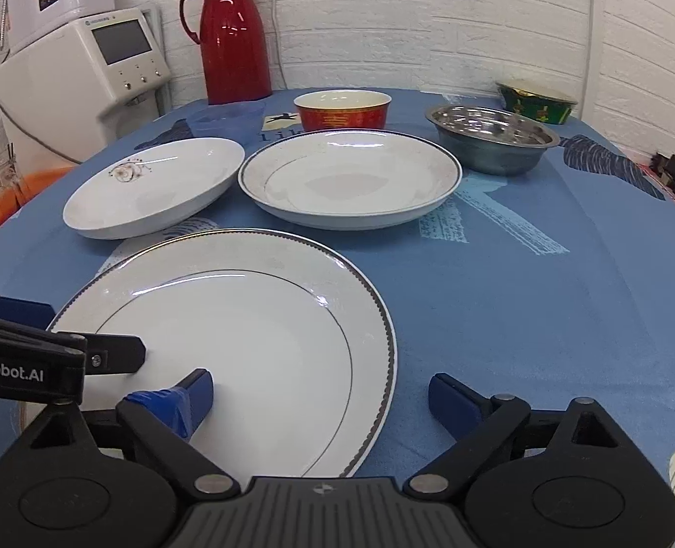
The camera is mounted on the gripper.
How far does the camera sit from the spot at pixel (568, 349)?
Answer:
~17 cm
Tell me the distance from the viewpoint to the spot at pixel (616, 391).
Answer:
~15 cm
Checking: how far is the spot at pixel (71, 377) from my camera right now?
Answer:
~10 cm
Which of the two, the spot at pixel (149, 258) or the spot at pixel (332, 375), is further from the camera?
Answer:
The spot at pixel (149, 258)
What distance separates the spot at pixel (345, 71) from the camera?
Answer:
~71 cm
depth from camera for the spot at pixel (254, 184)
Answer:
~29 cm
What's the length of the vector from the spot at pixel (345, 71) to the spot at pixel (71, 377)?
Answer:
~78 cm
